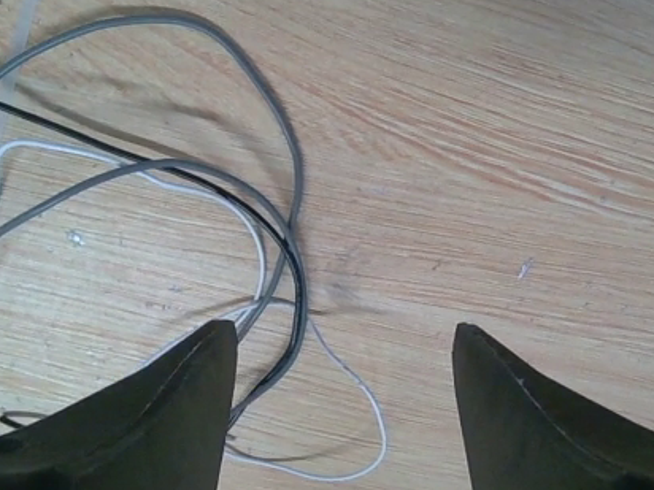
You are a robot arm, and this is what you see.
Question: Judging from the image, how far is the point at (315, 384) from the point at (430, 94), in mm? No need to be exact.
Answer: 129

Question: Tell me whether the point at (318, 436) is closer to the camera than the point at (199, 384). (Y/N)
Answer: N

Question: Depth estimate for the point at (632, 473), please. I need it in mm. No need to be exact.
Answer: 57

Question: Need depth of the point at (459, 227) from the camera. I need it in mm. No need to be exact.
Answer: 239

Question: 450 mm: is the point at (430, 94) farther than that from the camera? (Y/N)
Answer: N

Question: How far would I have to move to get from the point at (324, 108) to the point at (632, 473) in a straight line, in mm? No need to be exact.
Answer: 182

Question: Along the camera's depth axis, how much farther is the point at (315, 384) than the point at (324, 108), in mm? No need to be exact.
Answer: 44

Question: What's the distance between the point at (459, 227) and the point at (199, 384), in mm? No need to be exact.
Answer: 148

